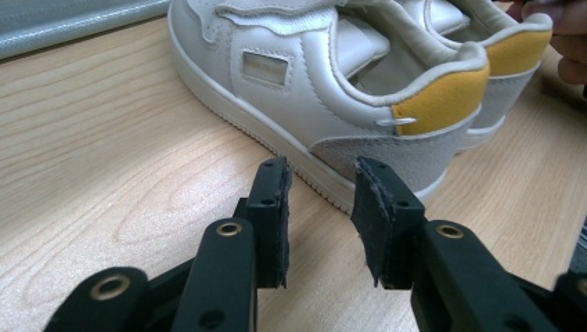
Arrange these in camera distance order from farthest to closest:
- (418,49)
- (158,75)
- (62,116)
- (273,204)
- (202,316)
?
1. (158,75)
2. (62,116)
3. (418,49)
4. (273,204)
5. (202,316)

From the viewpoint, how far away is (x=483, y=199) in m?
0.15

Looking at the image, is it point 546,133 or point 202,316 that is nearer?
point 202,316

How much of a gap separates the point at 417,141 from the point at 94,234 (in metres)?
0.12

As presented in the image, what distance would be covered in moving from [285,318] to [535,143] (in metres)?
0.18

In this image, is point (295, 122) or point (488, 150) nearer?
point (295, 122)

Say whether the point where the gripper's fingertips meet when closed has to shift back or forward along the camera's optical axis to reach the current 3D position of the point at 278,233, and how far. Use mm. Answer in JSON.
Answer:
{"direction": "back", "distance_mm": 40}

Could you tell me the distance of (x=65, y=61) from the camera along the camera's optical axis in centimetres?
15.1

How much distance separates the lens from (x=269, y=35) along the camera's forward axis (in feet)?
0.37

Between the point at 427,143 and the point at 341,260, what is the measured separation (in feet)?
0.19

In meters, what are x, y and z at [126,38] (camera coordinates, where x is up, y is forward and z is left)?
(0.073, 0.169, 0.095)

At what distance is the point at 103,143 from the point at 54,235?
42 mm

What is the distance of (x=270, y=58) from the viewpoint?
11.5cm

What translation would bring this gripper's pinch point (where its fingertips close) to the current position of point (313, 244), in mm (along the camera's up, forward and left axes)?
(-24, 9, 2)

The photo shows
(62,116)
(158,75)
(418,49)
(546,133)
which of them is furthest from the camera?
(546,133)

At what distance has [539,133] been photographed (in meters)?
0.19

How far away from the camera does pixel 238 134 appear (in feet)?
0.48

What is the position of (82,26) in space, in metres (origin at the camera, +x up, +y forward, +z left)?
(0.074, 0.158, 0.112)

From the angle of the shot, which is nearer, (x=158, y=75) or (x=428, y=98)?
(x=428, y=98)

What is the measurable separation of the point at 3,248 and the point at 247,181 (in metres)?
0.09

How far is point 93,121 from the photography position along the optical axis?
0.14m

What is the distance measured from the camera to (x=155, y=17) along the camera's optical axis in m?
0.18

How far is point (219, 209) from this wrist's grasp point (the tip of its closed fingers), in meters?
0.04

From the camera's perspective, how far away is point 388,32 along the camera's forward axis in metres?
0.12

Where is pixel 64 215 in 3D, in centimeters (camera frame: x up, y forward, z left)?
(-1.8, 11.1, 8.5)

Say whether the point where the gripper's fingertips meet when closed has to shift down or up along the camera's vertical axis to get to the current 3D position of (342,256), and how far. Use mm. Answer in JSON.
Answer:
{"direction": "down", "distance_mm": 29}

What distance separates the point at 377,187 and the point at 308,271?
0.172ft
